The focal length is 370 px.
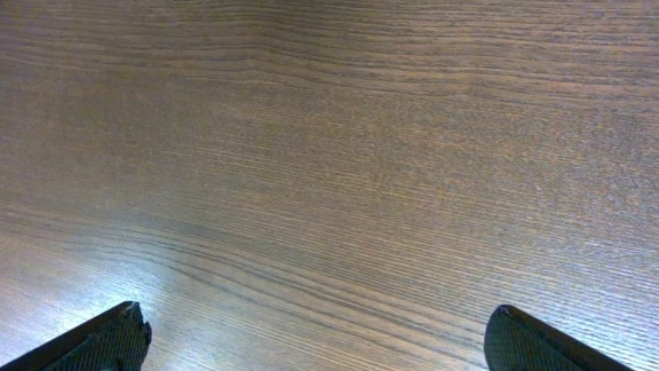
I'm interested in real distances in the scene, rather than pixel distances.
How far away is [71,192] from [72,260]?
0.212ft

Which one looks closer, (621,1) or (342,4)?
(621,1)

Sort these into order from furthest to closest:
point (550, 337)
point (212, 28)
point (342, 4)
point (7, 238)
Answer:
1. point (7, 238)
2. point (212, 28)
3. point (342, 4)
4. point (550, 337)

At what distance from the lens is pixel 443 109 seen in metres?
0.235

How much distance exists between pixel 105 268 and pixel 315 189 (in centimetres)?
21.7

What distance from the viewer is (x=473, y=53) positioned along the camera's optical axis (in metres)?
0.228

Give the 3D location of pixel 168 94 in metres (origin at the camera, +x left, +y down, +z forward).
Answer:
(0.131, -0.074, 0.298)

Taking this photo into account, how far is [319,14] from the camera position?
0.256 m

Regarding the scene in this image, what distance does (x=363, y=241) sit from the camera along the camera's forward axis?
255 mm

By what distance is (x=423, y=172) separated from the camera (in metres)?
0.241

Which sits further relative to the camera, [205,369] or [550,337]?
[205,369]

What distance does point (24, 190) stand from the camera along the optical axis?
35.7cm

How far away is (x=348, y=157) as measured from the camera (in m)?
0.255

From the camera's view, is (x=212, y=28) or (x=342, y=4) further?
(x=212, y=28)

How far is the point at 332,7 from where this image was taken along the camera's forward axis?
25.3cm

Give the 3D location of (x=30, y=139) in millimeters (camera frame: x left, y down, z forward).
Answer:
(294, -46, 351)

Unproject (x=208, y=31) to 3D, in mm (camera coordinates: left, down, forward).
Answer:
(93, -119, 283)

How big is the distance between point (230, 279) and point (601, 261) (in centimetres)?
24.5

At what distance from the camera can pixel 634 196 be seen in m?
0.208

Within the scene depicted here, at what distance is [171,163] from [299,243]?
0.128m

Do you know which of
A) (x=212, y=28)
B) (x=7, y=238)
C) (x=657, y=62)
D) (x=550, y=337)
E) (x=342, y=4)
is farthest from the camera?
(x=7, y=238)

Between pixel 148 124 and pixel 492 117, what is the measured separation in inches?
10.35

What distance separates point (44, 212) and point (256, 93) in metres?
0.256
